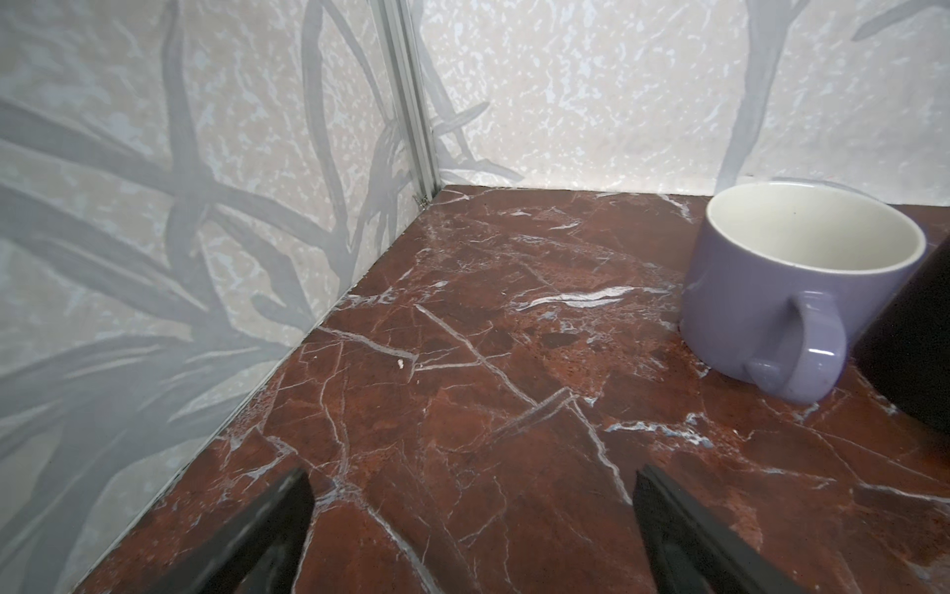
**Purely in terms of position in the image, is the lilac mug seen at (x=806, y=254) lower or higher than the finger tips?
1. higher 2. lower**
1

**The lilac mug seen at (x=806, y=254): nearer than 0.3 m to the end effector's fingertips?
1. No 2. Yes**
2

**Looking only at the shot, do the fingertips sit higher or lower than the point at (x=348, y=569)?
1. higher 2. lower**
1

